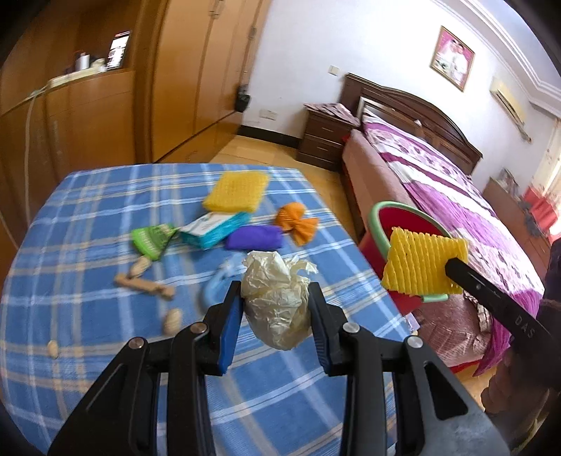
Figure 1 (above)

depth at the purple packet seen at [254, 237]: 11 inches
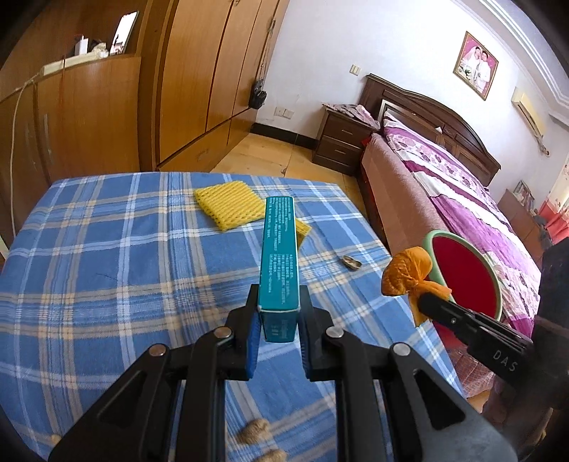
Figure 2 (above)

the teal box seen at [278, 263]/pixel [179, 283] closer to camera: The teal box seen at [278, 263]
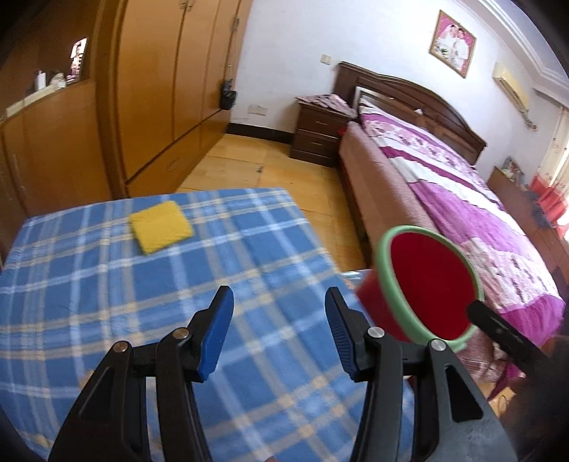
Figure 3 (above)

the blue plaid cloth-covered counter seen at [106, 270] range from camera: 8 inches
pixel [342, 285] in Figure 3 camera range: 11 inches
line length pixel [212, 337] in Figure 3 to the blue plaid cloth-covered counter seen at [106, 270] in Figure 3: 9 inches
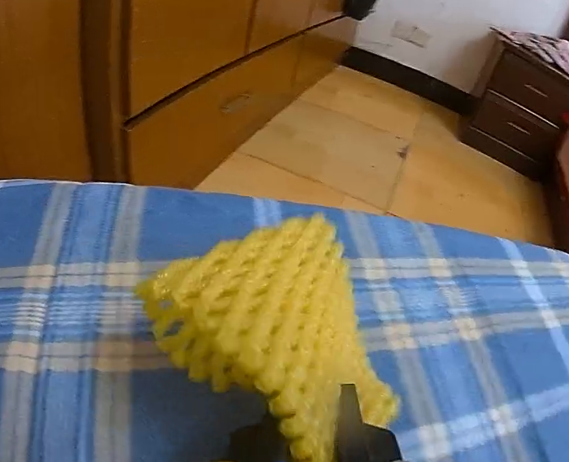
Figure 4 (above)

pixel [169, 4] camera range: 22 inches
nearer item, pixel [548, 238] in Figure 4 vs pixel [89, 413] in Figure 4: Pixel [89, 413] in Figure 4
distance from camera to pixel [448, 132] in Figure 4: 66 inches
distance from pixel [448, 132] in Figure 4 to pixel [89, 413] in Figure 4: 72 inches
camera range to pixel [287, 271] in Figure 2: 4 inches
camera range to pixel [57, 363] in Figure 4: 5 inches
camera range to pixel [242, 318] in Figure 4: 4 inches
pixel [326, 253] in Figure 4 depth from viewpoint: 6 inches
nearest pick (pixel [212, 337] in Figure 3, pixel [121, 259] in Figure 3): Pixel [212, 337] in Figure 3
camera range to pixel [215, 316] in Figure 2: 7 inches
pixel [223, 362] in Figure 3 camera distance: 7 inches
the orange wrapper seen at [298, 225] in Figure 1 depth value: 13 inches
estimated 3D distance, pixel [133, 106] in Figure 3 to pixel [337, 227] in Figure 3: 48 inches
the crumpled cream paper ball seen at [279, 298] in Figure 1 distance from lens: 4 inches
